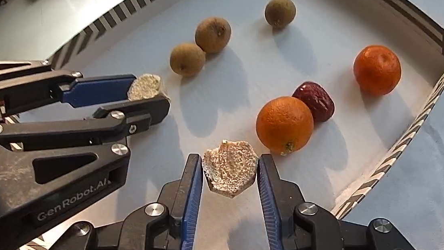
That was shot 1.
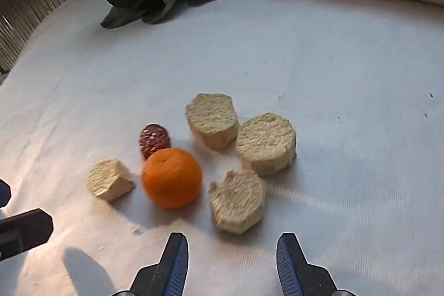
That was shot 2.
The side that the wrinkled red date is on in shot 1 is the right.
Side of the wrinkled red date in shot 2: left.
